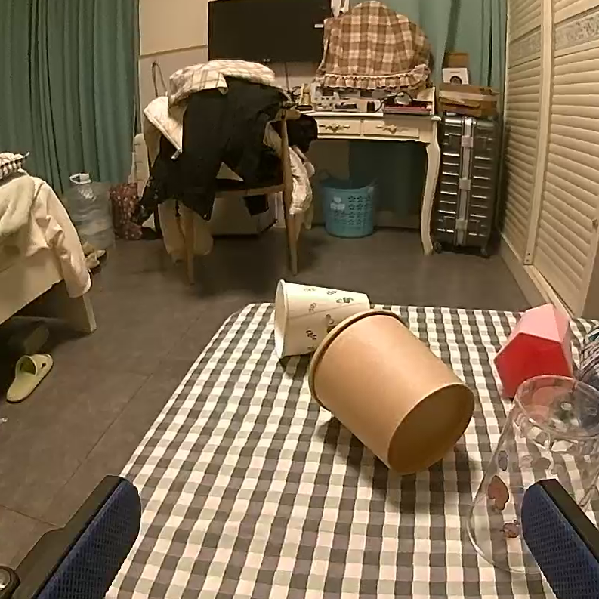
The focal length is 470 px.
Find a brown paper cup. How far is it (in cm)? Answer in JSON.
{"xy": [375, 375], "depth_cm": 29.2}
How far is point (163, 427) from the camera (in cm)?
34.8
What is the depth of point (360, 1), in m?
2.094
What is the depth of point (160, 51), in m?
2.404
